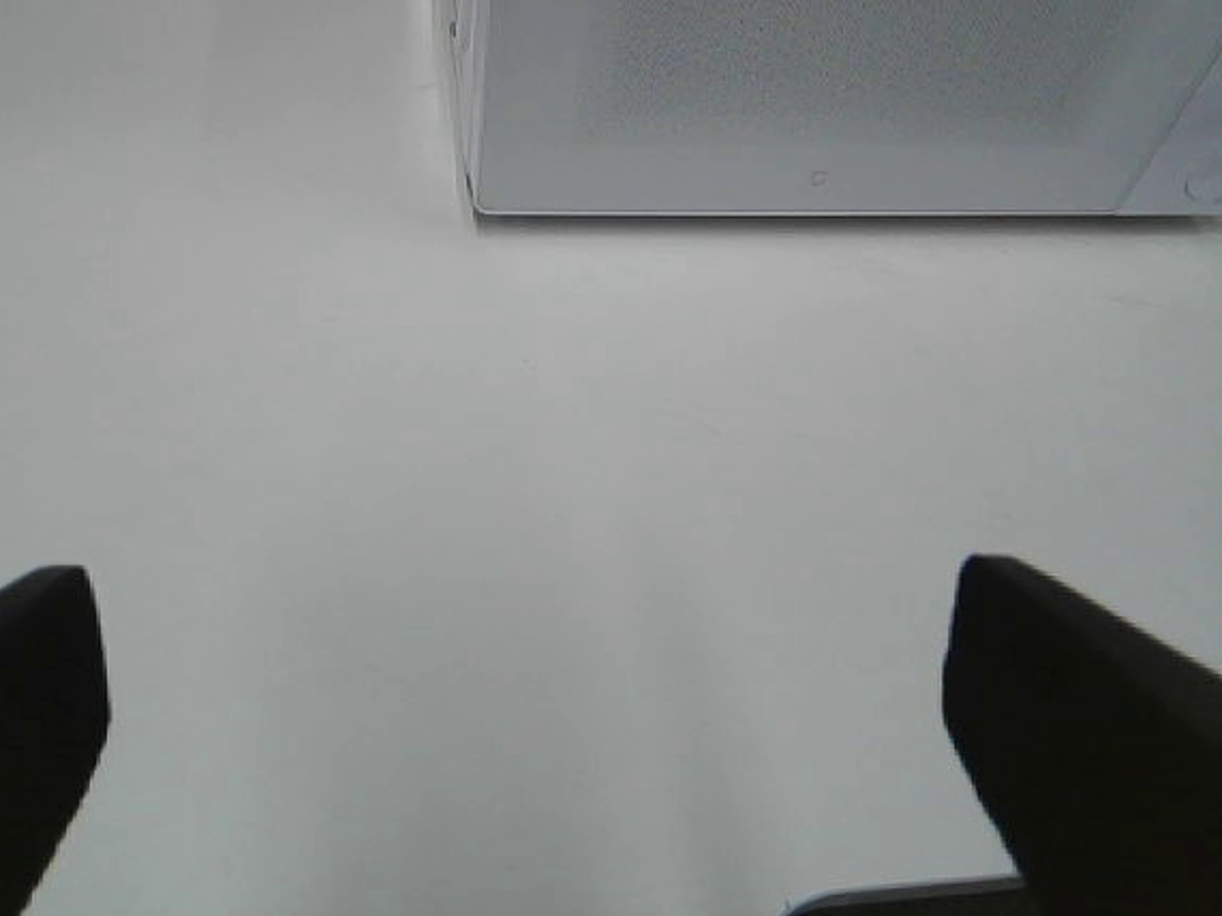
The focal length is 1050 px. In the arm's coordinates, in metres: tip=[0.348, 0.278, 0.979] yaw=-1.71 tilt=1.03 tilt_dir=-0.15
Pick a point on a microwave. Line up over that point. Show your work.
Microwave: at (668, 56)
Spot straight below the gripper: below the image
Error right in the image ≈ 0.066 m
Error up in the image ≈ 0.341 m
Image right, in the arm's axes = (cos(yaw), sin(yaw)) = (cos(-1.71), sin(-1.71)) = (-0.139, -0.990)
Image up, in the arm's axes = (-sin(yaw), cos(yaw)) = (0.990, -0.139)
Move = error right · image right + error up · image up = 0.066 · (-0.139, -0.990) + 0.341 · (0.990, -0.139) = (0.328, -0.113) m
New position = tip + move = (0.348, 0.278) + (0.328, -0.113) = (0.676, 0.165) m
Length of the move = √(0.328² + (-0.113)²) = 0.347 m
Lined up before moving (within 0.02 m)? 0.347 ≥ 0.02, so no
